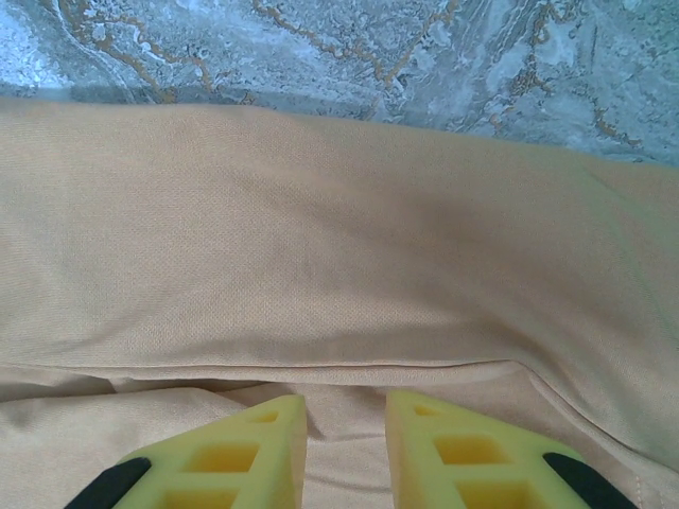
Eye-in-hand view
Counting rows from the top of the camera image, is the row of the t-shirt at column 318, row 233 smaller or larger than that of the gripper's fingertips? Smaller
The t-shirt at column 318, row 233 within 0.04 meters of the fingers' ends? No
